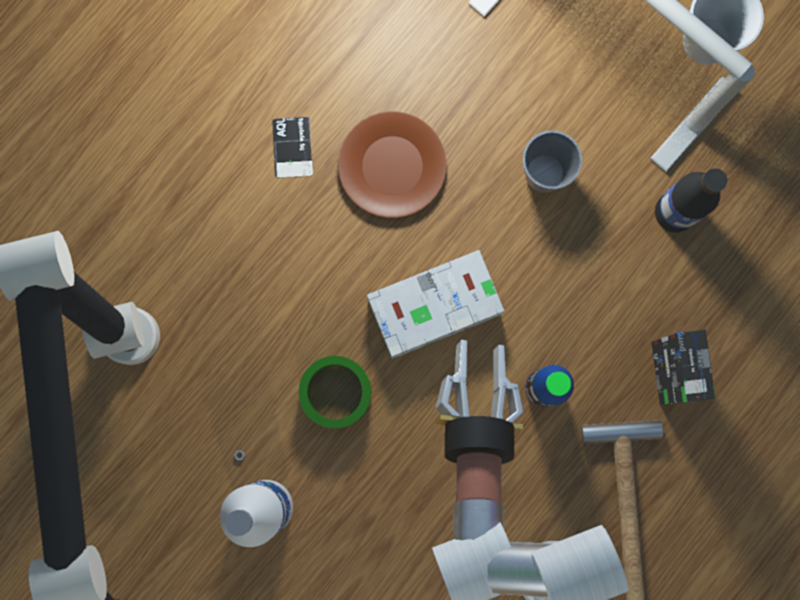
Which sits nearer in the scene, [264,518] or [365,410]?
[264,518]

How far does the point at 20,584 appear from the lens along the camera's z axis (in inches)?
68.86

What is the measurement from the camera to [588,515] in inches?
69.20

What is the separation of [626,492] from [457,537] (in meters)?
0.41

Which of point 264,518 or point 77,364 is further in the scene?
point 77,364

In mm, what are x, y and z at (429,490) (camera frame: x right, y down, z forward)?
(41, 267, 1762)

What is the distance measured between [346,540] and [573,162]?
61.5 centimetres

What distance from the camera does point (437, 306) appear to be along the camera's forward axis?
1.73 m

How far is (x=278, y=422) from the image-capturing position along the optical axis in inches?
69.75

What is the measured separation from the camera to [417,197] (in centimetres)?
179.3

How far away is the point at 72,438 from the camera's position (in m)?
1.36

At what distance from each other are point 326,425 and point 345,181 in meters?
0.35

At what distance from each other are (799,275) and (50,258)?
3.448ft

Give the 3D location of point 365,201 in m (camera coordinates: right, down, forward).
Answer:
(-0.049, -0.140, 1.790)

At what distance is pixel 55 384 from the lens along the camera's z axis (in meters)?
1.34

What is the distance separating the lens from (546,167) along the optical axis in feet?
5.92
